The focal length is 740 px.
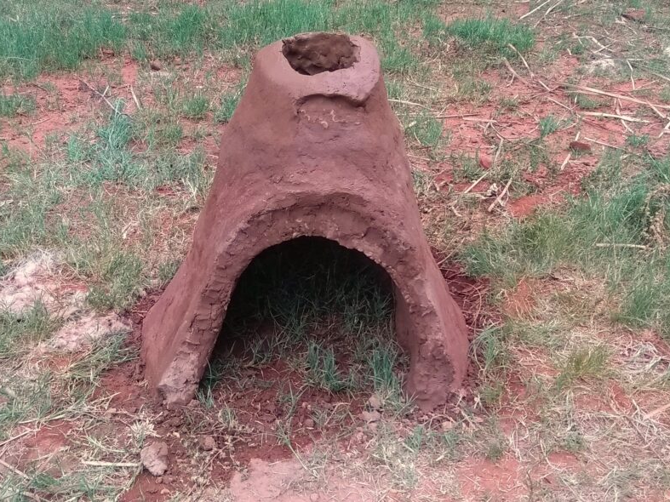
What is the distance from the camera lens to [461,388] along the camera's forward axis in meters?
2.97

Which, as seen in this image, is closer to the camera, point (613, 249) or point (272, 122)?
point (272, 122)

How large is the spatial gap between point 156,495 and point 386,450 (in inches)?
33.1

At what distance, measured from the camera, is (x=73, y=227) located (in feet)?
13.4

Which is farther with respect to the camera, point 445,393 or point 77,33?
point 77,33

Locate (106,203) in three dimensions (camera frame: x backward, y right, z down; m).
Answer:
(-4.25, -1.32, -0.27)

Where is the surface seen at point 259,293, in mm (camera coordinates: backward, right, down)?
(-3324, -340, 189)

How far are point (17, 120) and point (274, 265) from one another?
2.94m

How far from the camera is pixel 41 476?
2.58 m

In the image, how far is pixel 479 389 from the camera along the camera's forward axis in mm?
3003

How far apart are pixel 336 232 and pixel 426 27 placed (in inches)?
178

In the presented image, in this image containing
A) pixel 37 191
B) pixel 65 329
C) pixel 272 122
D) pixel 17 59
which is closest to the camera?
pixel 272 122

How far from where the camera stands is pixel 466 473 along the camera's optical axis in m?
2.70

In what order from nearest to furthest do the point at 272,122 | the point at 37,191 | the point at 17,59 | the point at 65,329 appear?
the point at 272,122, the point at 65,329, the point at 37,191, the point at 17,59

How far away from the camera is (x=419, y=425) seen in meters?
2.85

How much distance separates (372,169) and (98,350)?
1.46 meters

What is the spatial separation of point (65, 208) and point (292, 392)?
2052mm

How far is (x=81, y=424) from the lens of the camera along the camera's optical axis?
2842 mm

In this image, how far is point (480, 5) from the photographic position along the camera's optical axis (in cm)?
754

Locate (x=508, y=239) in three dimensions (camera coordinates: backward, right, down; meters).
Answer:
(-3.94, 0.91, -0.06)

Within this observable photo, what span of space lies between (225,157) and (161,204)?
1.60 meters

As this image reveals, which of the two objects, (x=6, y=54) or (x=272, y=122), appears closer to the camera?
(x=272, y=122)

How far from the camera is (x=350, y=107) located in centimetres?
254
